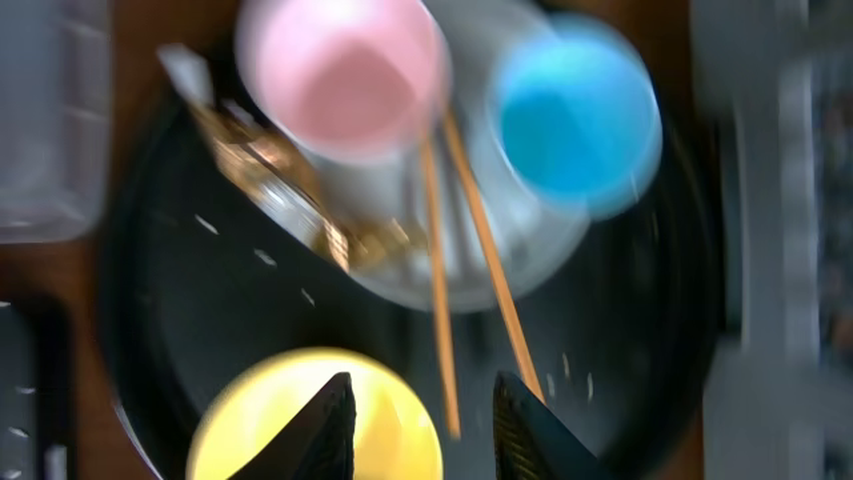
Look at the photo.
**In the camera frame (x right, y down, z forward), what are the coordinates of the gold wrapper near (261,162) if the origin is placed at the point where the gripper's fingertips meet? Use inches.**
(-3.3, -2.9, 4.8)

